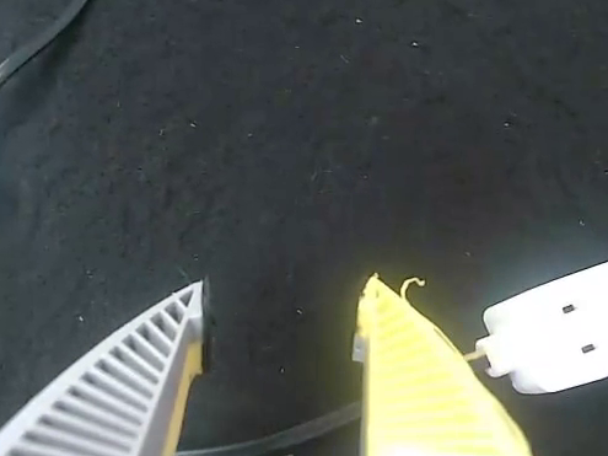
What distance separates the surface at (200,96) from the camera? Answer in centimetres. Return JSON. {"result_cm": 19.1}
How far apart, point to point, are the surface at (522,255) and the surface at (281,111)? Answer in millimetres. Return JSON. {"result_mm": 94}
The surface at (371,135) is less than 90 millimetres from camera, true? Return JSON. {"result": false}
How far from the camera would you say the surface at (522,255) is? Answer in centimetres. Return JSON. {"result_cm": 19.0}
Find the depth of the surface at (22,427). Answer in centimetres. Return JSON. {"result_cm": 8.4}
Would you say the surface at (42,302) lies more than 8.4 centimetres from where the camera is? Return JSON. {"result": true}
